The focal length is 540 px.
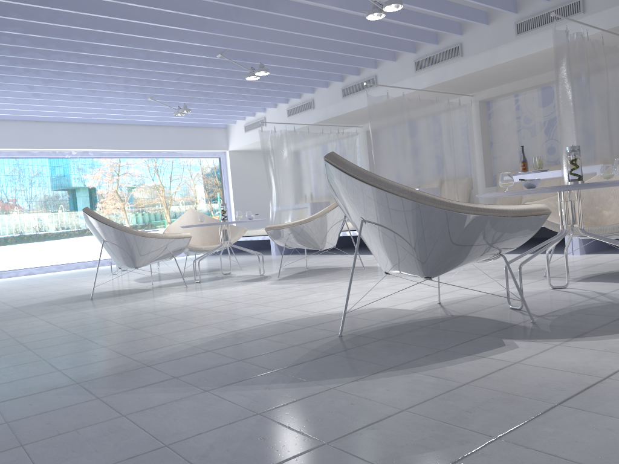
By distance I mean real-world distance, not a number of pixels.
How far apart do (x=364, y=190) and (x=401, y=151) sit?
4523 mm

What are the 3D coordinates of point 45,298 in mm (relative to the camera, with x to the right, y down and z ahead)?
(-2363, 593, 4800)

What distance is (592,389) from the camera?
1347mm

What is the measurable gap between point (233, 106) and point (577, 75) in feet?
19.3

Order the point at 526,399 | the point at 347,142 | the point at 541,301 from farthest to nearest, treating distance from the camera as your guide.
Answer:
the point at 347,142 → the point at 541,301 → the point at 526,399

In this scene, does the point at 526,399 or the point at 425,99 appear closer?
the point at 526,399

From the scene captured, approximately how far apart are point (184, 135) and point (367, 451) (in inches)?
379

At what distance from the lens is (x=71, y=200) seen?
34.5 feet

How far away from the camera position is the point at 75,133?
8.93 m

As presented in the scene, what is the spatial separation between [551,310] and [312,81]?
248 inches

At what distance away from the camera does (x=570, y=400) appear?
129cm

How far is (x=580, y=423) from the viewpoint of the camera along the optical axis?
3.78ft

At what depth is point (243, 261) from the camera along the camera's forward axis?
23.6ft

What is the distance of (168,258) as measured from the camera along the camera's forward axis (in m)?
4.69

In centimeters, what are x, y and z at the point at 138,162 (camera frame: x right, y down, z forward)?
(-363, -148, 1138)

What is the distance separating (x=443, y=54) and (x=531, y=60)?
1030mm

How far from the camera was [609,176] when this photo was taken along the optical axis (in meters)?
2.63

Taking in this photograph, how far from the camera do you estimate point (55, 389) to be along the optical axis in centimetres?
179

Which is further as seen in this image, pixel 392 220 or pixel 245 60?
pixel 245 60

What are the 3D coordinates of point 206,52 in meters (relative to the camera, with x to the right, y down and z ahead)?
(-1.18, -2.06, 6.15)

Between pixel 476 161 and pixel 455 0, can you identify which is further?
pixel 476 161

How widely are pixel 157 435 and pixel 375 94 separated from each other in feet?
21.9

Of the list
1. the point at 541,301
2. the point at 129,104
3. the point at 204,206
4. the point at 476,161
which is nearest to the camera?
the point at 541,301
